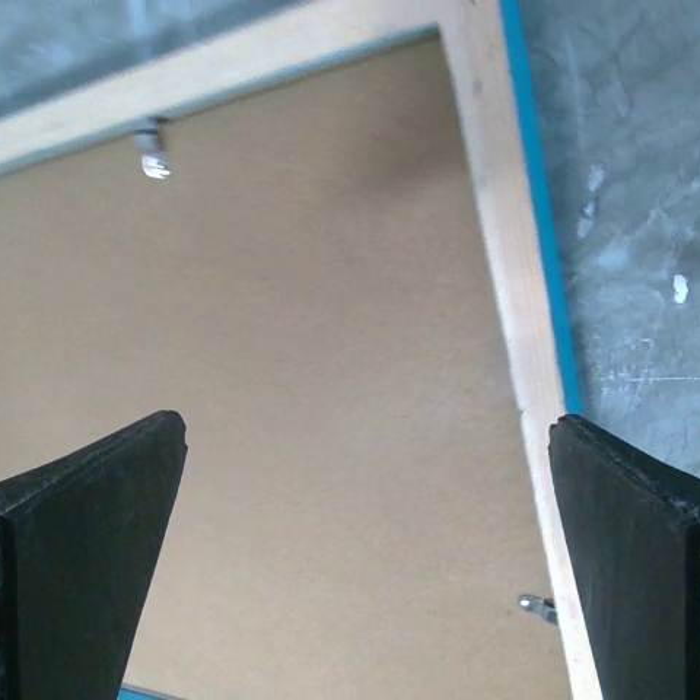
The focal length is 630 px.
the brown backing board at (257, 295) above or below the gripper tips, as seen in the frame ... above
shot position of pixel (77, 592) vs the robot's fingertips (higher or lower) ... lower
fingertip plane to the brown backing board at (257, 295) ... 3 inches
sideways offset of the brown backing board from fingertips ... left: 2 inches
